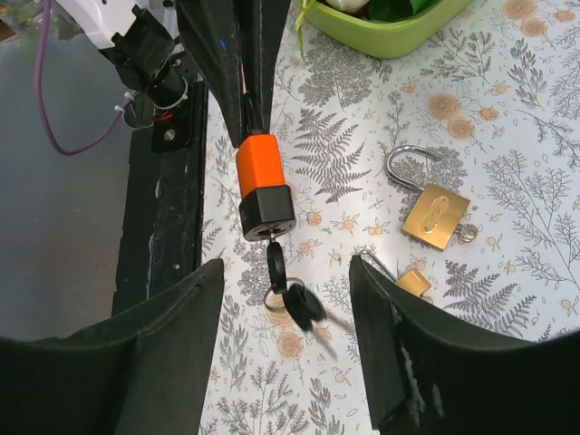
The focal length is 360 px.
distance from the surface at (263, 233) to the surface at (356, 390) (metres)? roughly 0.277 metres
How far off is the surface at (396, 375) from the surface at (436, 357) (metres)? ~0.027 metres
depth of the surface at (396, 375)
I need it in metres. Roughly 0.086 metres from the viewpoint.
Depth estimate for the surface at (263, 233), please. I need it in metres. It's 0.164 metres away.
